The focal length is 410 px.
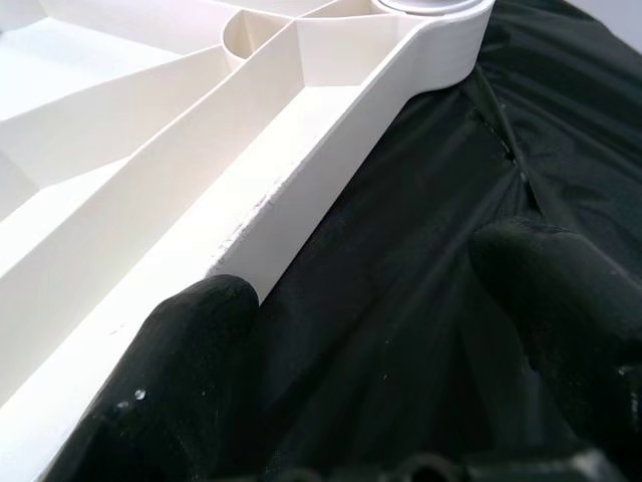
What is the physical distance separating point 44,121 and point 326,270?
0.370 feet

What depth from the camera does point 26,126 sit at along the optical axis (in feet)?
0.457

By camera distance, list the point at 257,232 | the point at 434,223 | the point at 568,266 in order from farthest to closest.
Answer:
the point at 434,223
the point at 257,232
the point at 568,266

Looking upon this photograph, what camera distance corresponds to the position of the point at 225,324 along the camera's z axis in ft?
0.253

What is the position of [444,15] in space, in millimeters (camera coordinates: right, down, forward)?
(51, -92, 169)

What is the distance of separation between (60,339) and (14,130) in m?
0.076

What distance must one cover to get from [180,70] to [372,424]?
0.146m

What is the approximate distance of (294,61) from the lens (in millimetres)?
172

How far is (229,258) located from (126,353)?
0.032 m

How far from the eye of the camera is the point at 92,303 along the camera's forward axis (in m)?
0.121

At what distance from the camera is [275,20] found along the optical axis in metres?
0.187

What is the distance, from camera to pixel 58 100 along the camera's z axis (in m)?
0.143

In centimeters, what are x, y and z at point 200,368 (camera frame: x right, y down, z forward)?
(-2.0, 2.2, 6.6)

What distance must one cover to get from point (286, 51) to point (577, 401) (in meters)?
0.155

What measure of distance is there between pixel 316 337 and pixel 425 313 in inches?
1.26

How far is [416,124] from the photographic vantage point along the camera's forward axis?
0.176 meters

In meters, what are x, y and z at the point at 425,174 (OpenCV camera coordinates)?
(0.039, -0.023, 0.155)

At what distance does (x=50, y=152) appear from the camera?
0.146 m

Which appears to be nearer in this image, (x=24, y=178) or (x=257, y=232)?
(x=257, y=232)

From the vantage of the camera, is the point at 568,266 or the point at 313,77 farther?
the point at 313,77

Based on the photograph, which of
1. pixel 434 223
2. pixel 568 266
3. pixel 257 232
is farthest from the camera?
pixel 434 223

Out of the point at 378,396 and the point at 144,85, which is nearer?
the point at 378,396

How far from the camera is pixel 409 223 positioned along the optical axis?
0.139 metres
